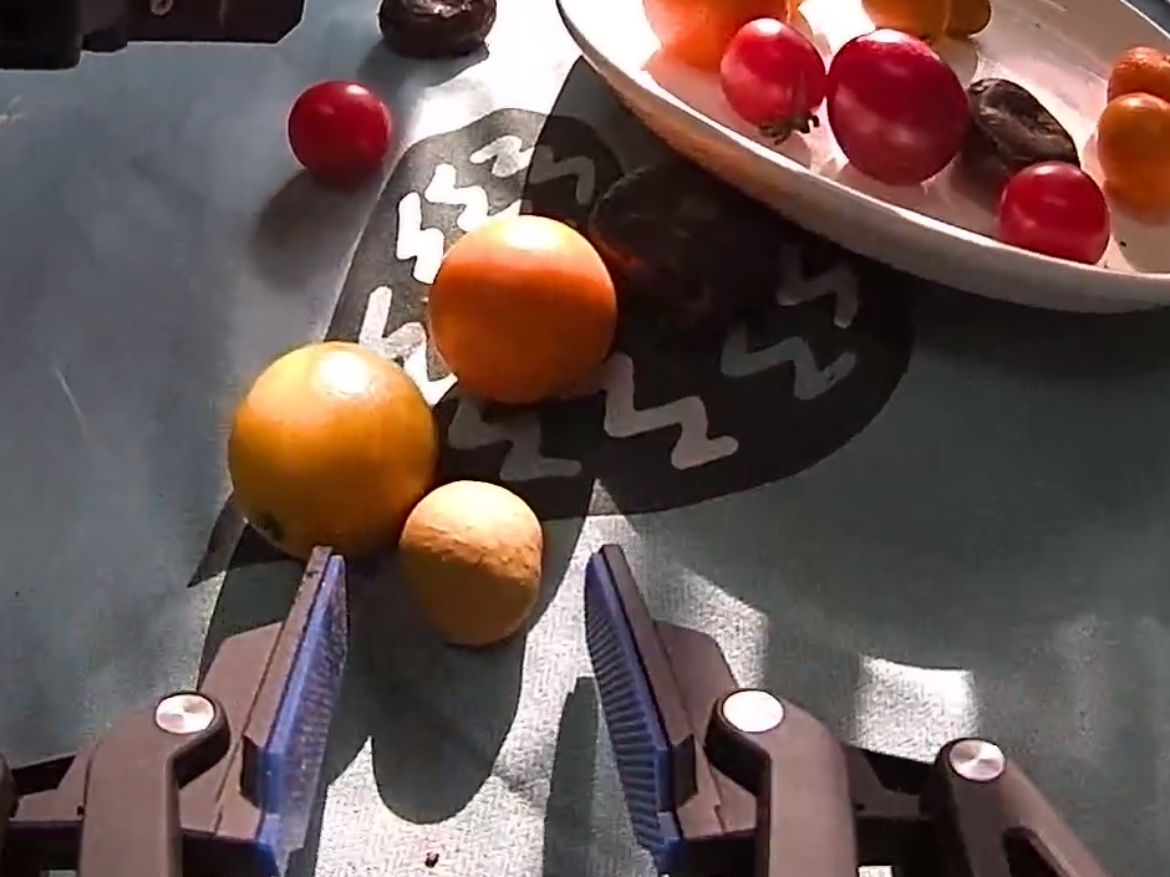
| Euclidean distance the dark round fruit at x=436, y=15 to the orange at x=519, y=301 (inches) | 6 |
